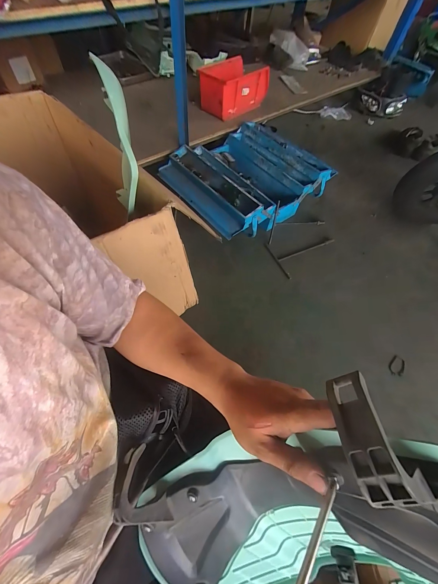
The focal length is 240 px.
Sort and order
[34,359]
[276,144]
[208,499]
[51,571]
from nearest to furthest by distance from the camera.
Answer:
[34,359] → [51,571] → [208,499] → [276,144]

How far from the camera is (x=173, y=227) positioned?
1.532 ft

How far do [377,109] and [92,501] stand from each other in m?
2.28

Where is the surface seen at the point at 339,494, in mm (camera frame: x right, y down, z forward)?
(100, 169, 202)

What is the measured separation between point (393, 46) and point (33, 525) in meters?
2.72

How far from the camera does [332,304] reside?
0.87 metres

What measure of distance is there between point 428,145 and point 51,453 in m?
2.01

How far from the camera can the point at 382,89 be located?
163.4 centimetres

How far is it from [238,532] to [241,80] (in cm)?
151.4

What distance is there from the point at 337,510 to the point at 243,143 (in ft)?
4.34

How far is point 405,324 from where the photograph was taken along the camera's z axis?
0.85 metres

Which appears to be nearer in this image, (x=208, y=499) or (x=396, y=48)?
(x=208, y=499)

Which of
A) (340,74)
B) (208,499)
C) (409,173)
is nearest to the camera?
(208,499)

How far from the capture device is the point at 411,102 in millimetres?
1818

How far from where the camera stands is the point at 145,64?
129.3 centimetres

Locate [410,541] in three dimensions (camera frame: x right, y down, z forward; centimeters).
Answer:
(14.1, 18.3, 17.8)

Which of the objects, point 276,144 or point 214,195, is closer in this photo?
point 214,195

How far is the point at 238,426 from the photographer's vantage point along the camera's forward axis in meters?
0.24

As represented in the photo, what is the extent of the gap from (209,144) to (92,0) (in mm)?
626

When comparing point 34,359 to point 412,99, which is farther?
point 412,99

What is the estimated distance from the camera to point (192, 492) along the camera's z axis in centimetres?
27.3

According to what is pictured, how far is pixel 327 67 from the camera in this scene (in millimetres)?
1678

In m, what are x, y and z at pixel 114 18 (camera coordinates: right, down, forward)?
(-0.277, -0.724, 0.642)
